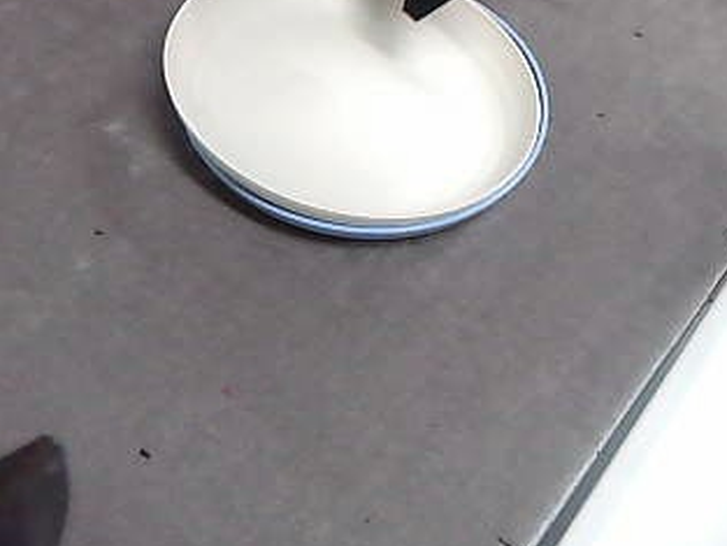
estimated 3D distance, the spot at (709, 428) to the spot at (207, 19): 340 mm
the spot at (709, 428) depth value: 490 mm
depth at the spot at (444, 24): 620 mm
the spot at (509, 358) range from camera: 506 mm
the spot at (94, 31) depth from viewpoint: 614 mm
